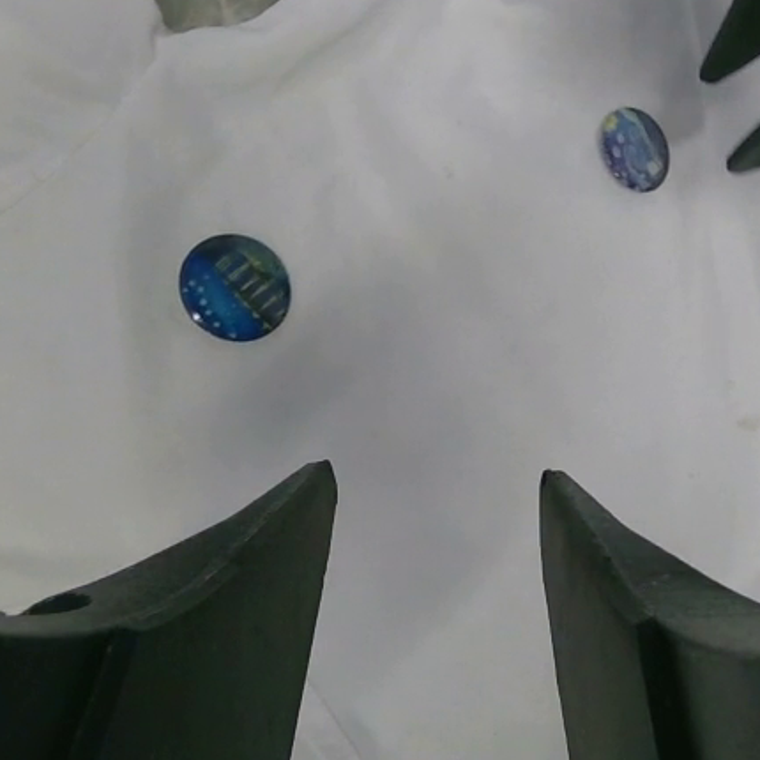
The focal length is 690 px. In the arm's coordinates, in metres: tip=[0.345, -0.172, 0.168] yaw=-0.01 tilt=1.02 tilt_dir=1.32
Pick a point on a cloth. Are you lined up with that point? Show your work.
Cloth: at (741, 354)
Where the gripper would land if lowered vertically: (320, 473)
Gap right in the picture: about 0.225 m
Gap up in the picture: about 0.066 m
Picture right, in the arm's axes = (cos(yaw), sin(yaw)) = (cos(-0.01), sin(-0.01)) = (1.000, -0.010)
Picture up, in the arm's axes = (-sin(yaw), cos(yaw)) = (0.010, 1.000)
Move = gap right * picture right + gap up * picture up = 0.225 * (1.000, -0.010) + 0.066 * (0.010, 1.000) = (0.226, 0.064) m
New position = tip + move = (0.345, -0.172) + (0.226, 0.064) = (0.571, -0.108) m
Distance to move = sqrt(0.226^2 + 0.064^2) = 0.235 m
Lined up (within 0.02 m)? 0.235 >= 0.02, so no
